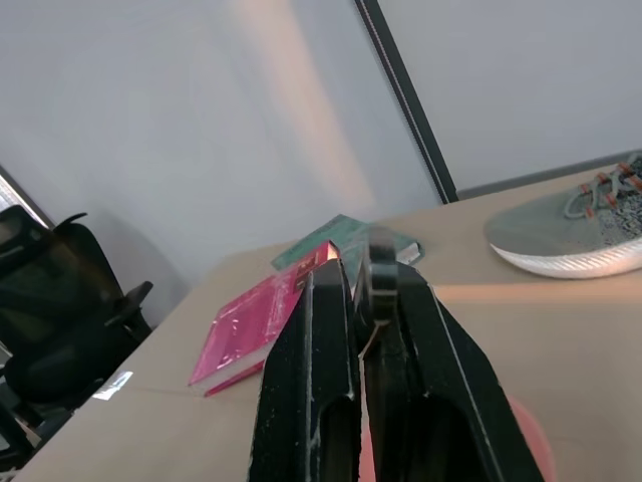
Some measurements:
**whats closer to the camera pixel (534, 256) or pixel (168, 321)**
Pixel (534, 256)

**Range to pixel (111, 384), in centimeters?**
72.6 cm

**Of pixel (594, 191) and pixel (380, 305), which is a longer way from the camera?**
Pixel (594, 191)

**Find the real distance, not the image one, between pixel (451, 142) and pixel (168, 321). In centimeters, please.**
68.8 cm

